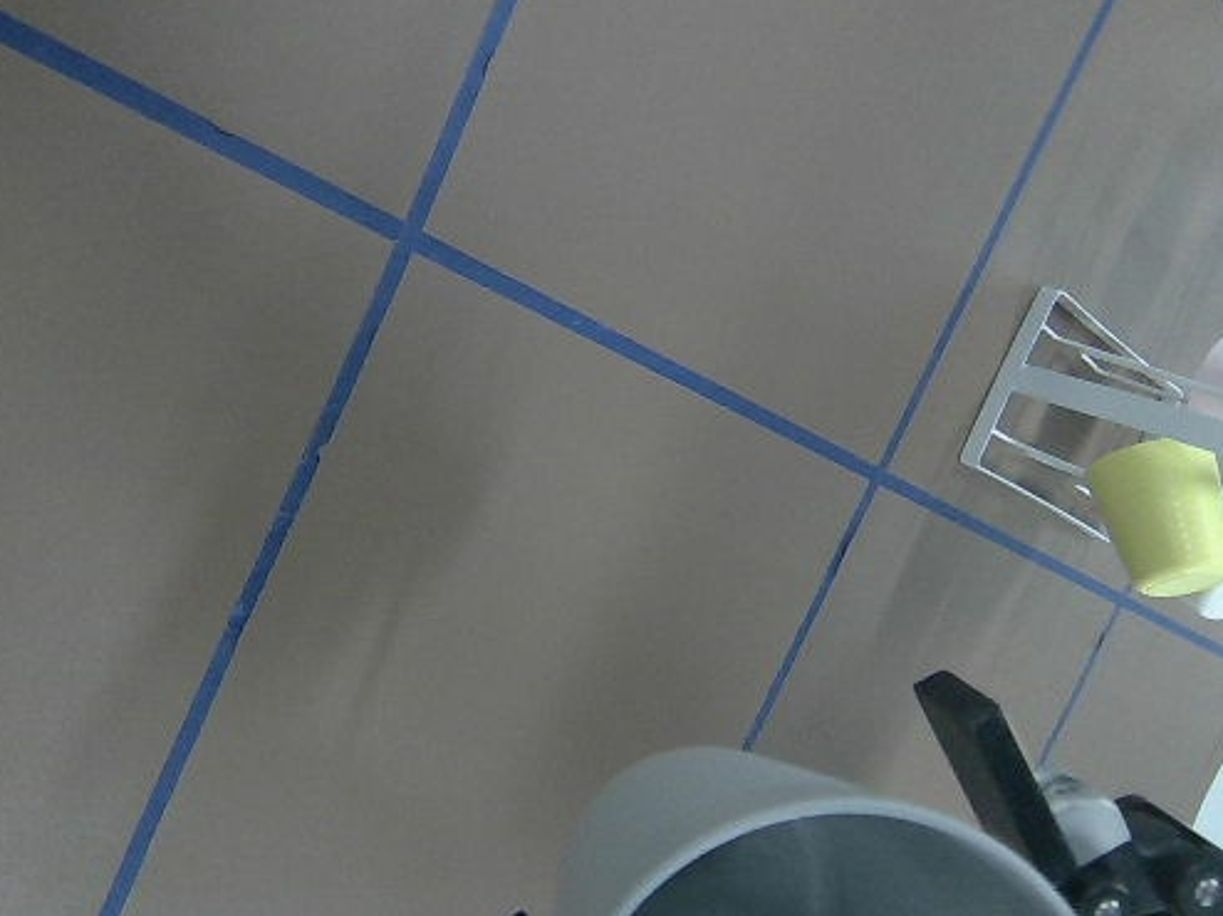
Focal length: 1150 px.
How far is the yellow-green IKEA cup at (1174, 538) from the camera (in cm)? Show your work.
Real size ~ 9.5 cm
Endpoints: (1143, 444), (1193, 592)
Apparent size = sqrt((1193 - 1143)**2 + (592 - 444)**2) = 156 px
Distance = focal length * real size / apparent size = 1150 * 9.5 / 156 = 70.0 cm
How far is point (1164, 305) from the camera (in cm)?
87.5
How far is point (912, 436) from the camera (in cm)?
75.5
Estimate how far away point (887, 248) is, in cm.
68.3
